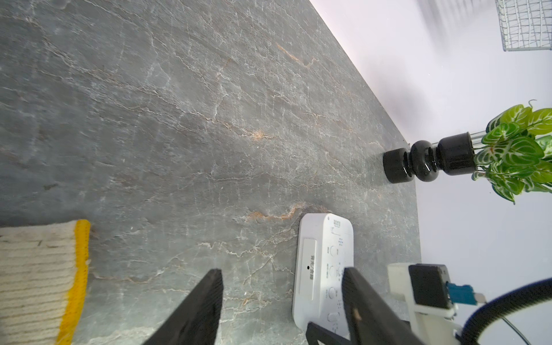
- Depth of point [163, 261] from the viewer?
1: 0.259 meters
2: 0.171 meters
3: 0.392 meters
4: 0.595 meters
- 2
- Would you say point [67, 62] is behind point [185, 324], depth-wise, from the camera's view?
1: Yes
2: No
- 1
- Need the farther of point [110, 14] and point [480, 325] from the camera.
1: point [110, 14]
2: point [480, 325]
- 1
- Give me the depth of point [190, 191].
1: 0.336 meters
2: 0.987 meters
3: 0.196 meters
4: 0.576 meters
- 3
- distance camera point [199, 214]
1: 0.197 meters
2: 0.625 meters
3: 0.351 meters
- 1
